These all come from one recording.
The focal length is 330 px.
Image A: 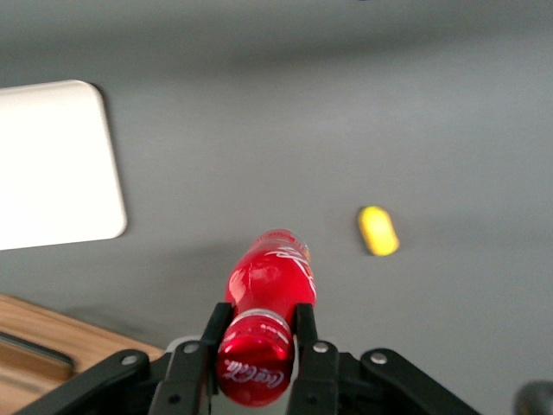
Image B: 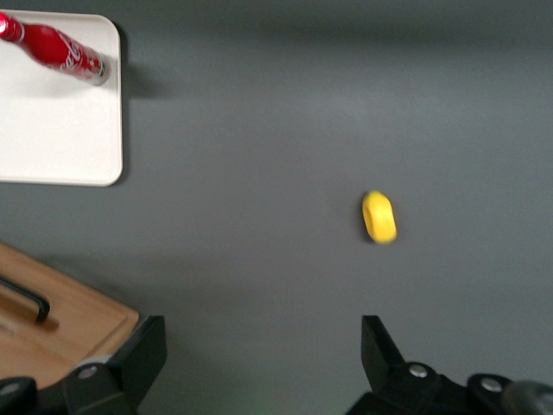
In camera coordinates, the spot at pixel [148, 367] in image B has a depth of 12cm.
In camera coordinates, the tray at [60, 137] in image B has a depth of 55cm.
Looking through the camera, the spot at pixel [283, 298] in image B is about 59cm away.
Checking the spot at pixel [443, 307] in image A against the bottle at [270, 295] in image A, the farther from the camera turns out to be the spot at pixel [443, 307] in image A.
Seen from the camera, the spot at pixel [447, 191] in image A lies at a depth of 56cm.
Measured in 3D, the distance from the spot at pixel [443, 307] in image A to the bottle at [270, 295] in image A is 55cm.
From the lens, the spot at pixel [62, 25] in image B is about 53cm away.
